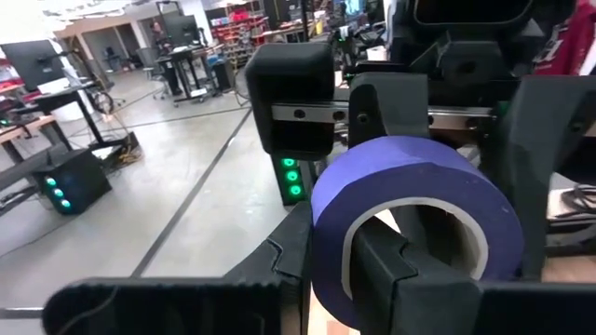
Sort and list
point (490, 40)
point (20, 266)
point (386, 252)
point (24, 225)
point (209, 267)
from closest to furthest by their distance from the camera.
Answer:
1. point (386, 252)
2. point (490, 40)
3. point (209, 267)
4. point (20, 266)
5. point (24, 225)

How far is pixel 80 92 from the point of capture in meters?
3.46

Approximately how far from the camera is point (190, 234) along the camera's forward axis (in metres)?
2.17

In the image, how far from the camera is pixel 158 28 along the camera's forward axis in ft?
16.37

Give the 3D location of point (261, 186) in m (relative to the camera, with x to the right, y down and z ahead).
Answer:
(-0.328, 0.137, 2.551)

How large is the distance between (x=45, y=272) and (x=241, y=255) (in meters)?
1.47

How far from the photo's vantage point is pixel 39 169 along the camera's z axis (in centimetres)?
257.3

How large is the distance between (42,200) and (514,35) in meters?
3.85

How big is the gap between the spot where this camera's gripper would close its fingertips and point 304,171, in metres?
1.88

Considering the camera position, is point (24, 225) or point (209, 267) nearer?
point (209, 267)

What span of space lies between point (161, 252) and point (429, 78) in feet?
7.38

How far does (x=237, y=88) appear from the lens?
5267 mm

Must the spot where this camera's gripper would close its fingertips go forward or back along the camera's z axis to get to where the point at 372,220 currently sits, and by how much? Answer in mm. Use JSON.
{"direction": "back", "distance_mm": 21}

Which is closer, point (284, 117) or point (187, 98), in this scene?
point (284, 117)

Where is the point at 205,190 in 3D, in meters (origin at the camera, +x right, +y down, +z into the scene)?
(-0.847, 0.179, 2.695)

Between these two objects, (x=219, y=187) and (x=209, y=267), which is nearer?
(x=209, y=267)

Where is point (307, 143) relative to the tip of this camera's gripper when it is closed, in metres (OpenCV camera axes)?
(-0.006, -0.034, 0.056)

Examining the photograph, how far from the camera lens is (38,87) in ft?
9.93

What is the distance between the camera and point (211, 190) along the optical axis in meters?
2.67

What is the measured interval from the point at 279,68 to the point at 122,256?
7.937 ft

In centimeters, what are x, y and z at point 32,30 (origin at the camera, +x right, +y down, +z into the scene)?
(-292.3, -152.9, 326.1)

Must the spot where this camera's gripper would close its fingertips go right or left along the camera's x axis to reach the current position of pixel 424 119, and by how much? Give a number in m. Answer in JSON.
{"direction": "right", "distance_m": 0.037}

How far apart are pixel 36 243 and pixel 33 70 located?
1.75 meters

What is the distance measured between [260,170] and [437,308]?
2.79 m

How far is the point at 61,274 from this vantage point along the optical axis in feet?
6.75

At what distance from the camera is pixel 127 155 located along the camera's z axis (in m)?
3.68

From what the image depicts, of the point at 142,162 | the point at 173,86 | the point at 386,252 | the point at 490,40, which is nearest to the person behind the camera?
the point at 386,252
